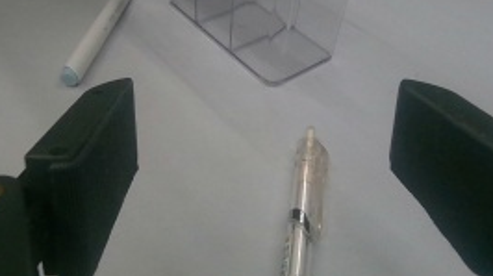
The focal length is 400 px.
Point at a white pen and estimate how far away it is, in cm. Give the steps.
Position in the image: (312, 160)
Edges: (289, 214), (321, 218)
Apparent size = √((321 - 289)² + (218 - 214)²) = 32 px
Real size ≈ 1.5 cm
Distance from the camera = focal length · real size / apparent size = 400 · 1.5 / 32 = 18.8 cm
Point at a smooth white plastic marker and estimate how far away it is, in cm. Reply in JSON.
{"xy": [86, 52], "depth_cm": 25.1}
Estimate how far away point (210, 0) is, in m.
0.268
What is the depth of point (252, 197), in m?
0.191
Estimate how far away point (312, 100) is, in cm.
24.4
